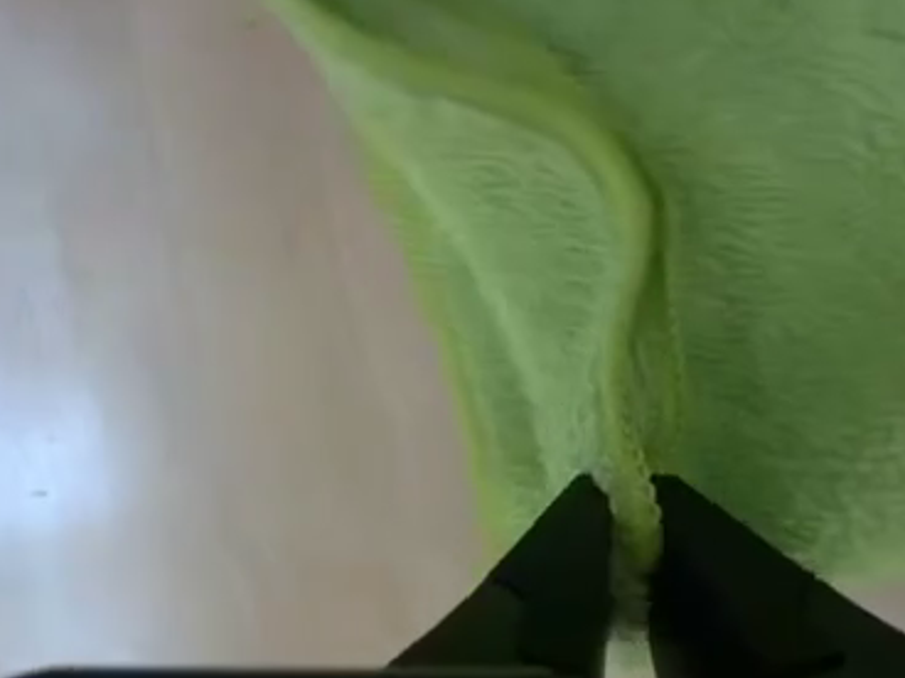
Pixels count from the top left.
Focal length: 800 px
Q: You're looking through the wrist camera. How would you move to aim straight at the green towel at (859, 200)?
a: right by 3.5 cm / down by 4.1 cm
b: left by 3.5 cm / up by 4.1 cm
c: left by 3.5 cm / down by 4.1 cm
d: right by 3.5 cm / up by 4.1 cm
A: d
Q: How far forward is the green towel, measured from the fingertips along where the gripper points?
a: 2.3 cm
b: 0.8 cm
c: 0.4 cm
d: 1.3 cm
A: a
